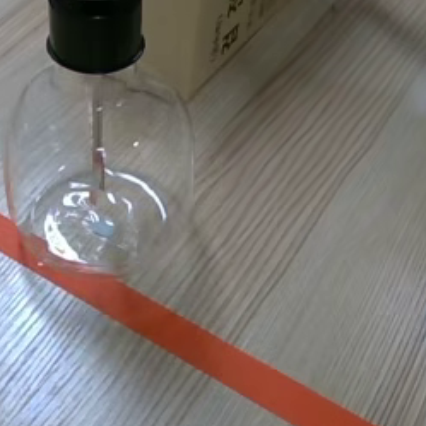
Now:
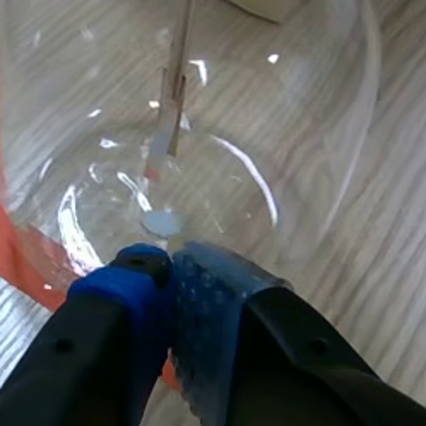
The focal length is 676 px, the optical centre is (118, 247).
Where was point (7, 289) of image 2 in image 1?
[17, 266]
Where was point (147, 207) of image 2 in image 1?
[96, 219]
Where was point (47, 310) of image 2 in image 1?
[39, 276]
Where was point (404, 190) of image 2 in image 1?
[245, 204]
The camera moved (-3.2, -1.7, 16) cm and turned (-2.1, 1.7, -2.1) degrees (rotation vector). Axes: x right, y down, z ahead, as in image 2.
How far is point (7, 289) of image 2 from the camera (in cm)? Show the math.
Match in image 1: (17, 266)
Lens distortion: small
Corrected for the turn = (17, 266) rotated by (2.1, -1.7, 2.1) degrees = (-4, 237)
Shift in y = 237 - 289 = -52 px
Pixels from centre = 237 - 247 = -10 px
Depth = (focal length * move down - pixels from centre * move ahead) / shift = (676 * (-1.7) - (-10) * 16) / (-52) = (-1149.2 - (-160)) / (-52) = -989.2 / (-52) = 19.0 cm
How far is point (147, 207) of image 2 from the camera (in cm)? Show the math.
Match in image 1: (96, 219)
Lens distortion: small
Corrected for the turn = (96, 219) rotated by (2.1, -1.7, 2.1) degrees = (77, 193)
Shift in x = 77 - 147 = -70 px
Pixels from centre = 77 - 118 = -41 px
Depth = (focal length * move right - pixels from centre * move ahead) / shift = (676 * (-3.2) - (-41) * 16) / (-70) = (-2163.2 - (-656)) / (-70) = -1507.2 / (-70) = 21.5 cm
